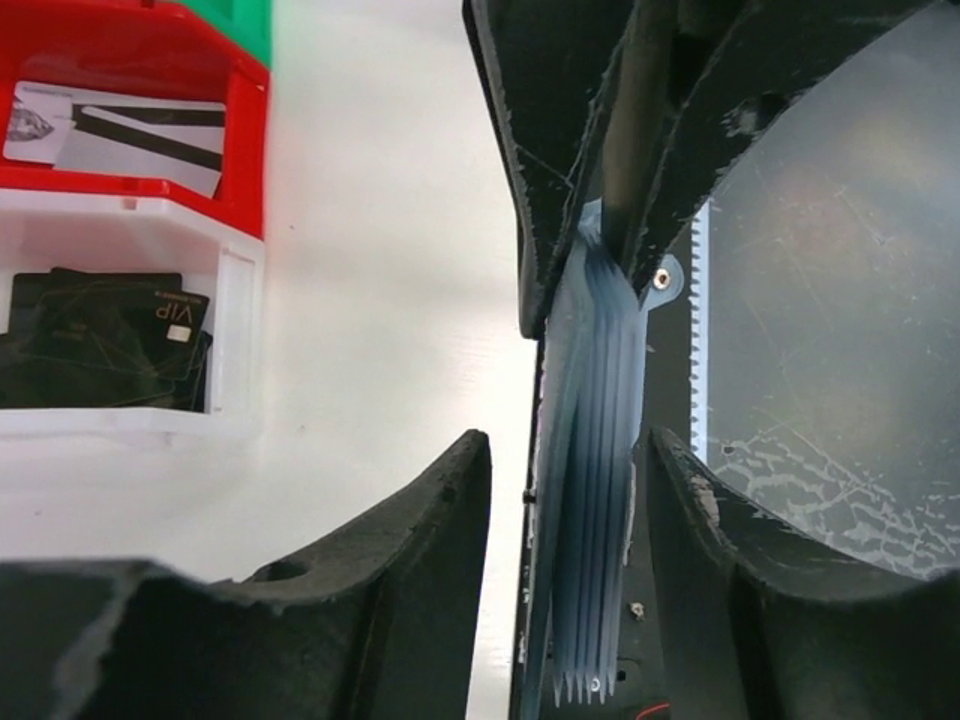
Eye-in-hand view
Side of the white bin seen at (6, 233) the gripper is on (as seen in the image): right
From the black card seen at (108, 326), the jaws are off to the right as seen in the photo.
